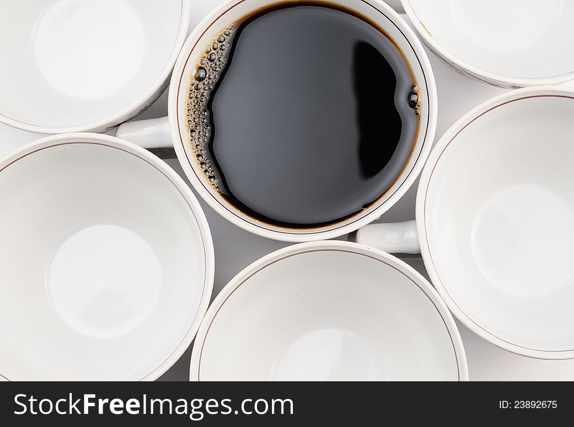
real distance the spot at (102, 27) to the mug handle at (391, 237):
135 mm
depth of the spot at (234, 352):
253 mm
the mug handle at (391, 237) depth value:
243 mm
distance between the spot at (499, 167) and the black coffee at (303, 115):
73 mm
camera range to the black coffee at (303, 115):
264 mm
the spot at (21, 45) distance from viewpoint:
277 mm
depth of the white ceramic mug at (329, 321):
266 mm
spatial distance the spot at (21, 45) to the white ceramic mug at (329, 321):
154 mm
